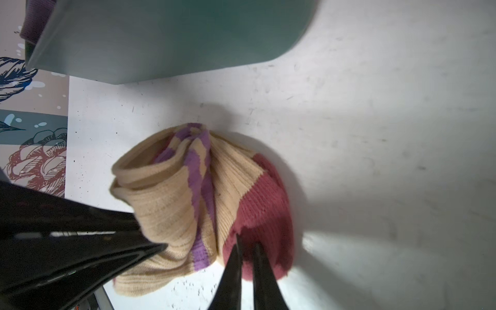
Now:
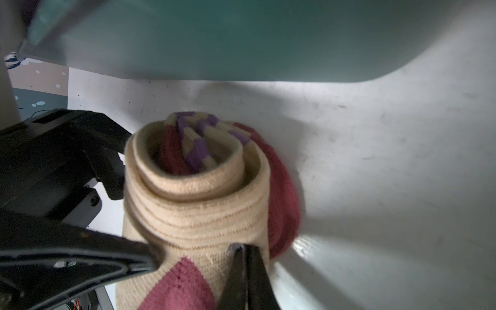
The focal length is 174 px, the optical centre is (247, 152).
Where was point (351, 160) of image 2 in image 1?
[278, 102]
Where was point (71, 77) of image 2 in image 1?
[71, 97]
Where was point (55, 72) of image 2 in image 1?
[56, 94]
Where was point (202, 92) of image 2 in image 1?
[178, 81]
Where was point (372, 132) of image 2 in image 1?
[287, 78]
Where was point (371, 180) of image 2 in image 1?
[291, 114]
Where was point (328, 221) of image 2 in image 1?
[270, 155]
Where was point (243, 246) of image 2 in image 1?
moved
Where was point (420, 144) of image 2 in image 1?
[314, 78]
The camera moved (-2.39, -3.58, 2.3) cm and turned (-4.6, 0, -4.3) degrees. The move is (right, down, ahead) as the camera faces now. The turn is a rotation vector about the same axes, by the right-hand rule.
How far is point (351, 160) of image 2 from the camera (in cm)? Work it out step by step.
Same point in image 1: (278, 102)
Lens distortion: small
With the camera's turn undone = (278, 102) rotated by (4.6, 0, 4.3) degrees = (283, 89)
Shift in y = 89 - 160 = -71 px
Pixels from centre = 89 - 152 = -63 px
Depth = (focal length * move down - pixels from centre * move ahead) / shift = (174 * (-3.58) - (-63) * 2.3) / (-71) = (-622.92 - (-144.9)) / (-71) = -478.02 / (-71) = 6.7 cm
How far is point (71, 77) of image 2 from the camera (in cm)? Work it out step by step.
Same point in image 1: (71, 97)
Lens distortion: small
With the camera's turn undone = (71, 97) rotated by (4.6, 0, 4.3) degrees = (71, 68)
Shift in y = 68 - 77 = -9 px, too small to triangulate
Depth by eye ≈ 42.5 cm
